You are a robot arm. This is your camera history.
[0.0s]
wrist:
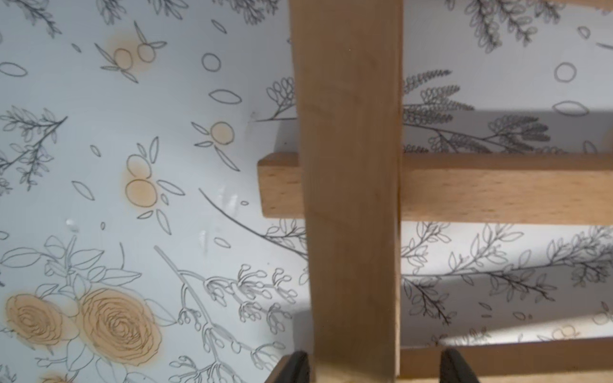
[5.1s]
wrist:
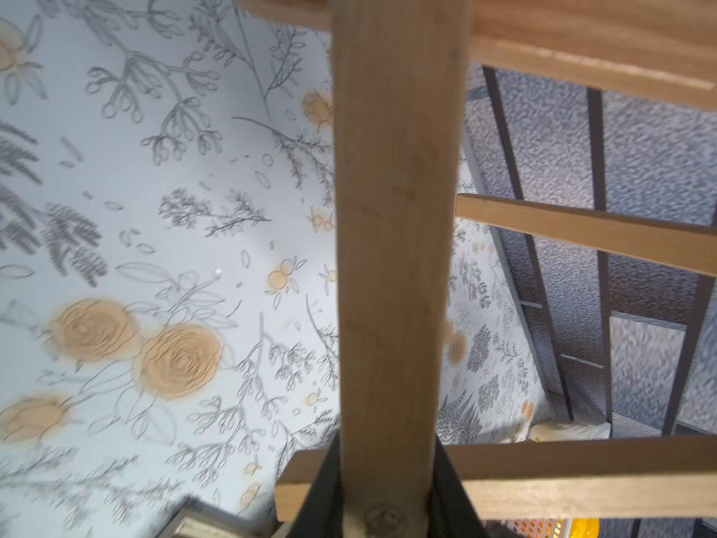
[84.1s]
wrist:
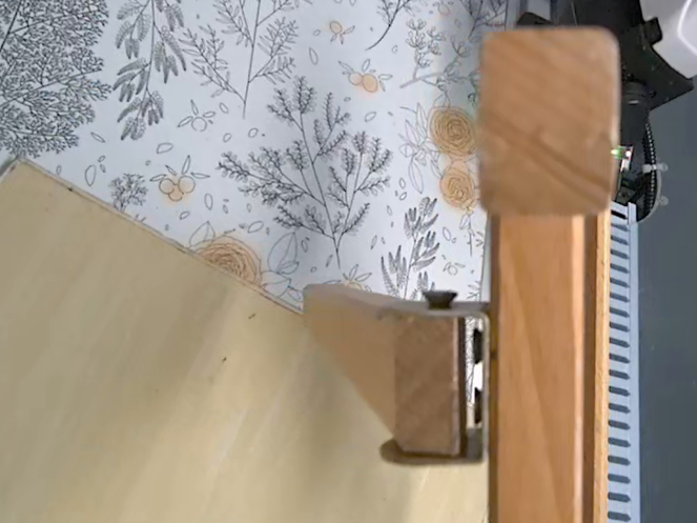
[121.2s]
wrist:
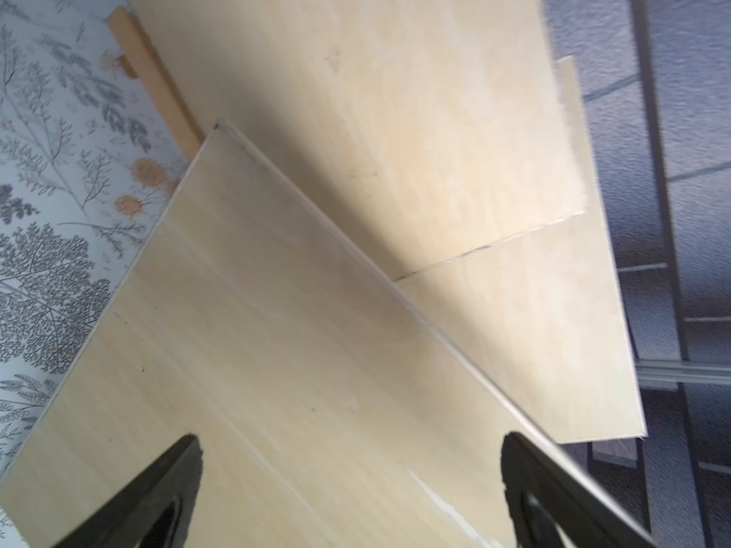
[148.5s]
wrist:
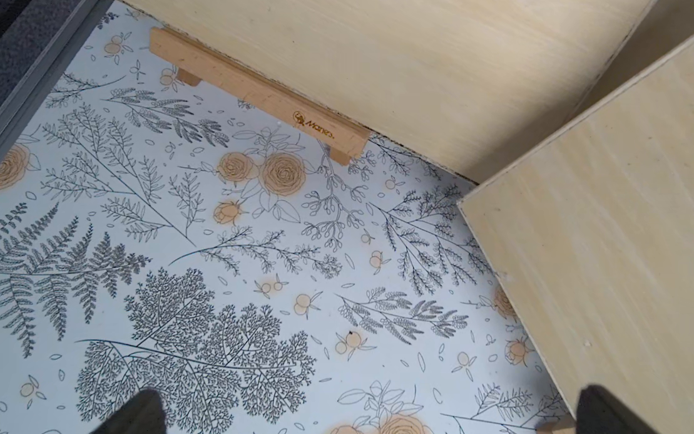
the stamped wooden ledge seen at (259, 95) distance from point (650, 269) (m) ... 0.288
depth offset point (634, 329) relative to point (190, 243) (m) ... -0.088
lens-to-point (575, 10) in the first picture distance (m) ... 0.082
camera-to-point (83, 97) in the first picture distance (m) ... 0.137
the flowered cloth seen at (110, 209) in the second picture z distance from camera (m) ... 0.146
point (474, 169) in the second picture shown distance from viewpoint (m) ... 0.342
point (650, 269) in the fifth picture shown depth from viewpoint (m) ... 0.244
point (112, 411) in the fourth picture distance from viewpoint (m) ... 0.198
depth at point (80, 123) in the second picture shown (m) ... 0.137
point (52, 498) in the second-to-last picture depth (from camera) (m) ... 0.206
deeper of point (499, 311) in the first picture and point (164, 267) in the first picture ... point (164, 267) in the first picture
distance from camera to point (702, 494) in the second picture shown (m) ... 0.086
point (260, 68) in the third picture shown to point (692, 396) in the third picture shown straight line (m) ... 0.365
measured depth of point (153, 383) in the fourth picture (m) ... 0.194
